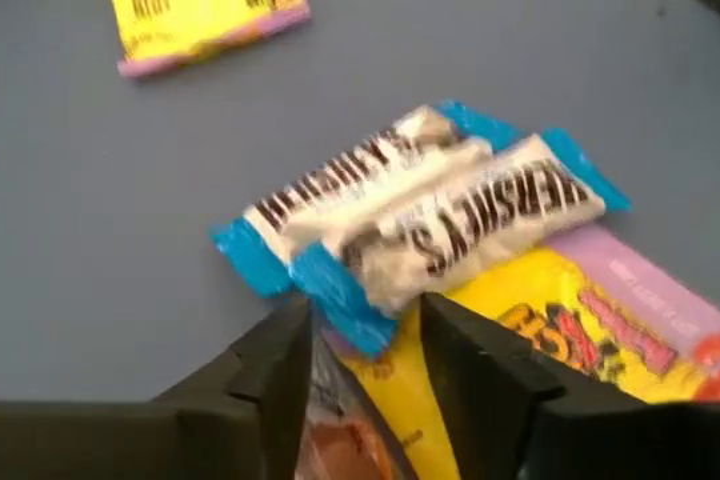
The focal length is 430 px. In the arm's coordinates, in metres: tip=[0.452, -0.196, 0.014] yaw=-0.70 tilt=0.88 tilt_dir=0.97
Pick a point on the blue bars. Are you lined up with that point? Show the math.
Blue bars: pixel (420, 220)
Where the gripper would land if lowered straight down: (370, 319)
Gap right in the picture ≈ 0.015 m
Gap up in the picture ≈ 0.024 m
Picture right, in the arm's axes = (cos(yaw), sin(yaw)) = (cos(-0.70), sin(-0.70)) = (0.765, -0.644)
Picture up, in the arm's axes = (-sin(yaw), cos(yaw)) = (0.644, 0.765)
Move = gap right · picture right + gap up · picture up = 0.015 · (0.765, -0.644) + 0.024 · (0.644, 0.765) = (0.027, 0.009) m
Goal = tip + move = (0.452, -0.196) + (0.027, 0.009) = (0.479, -0.187) m
Length of the move = √(0.027² + 0.009²) = 0.028 m
Lined up (within 0.02 m)? 0.028 ≥ 0.02, so no
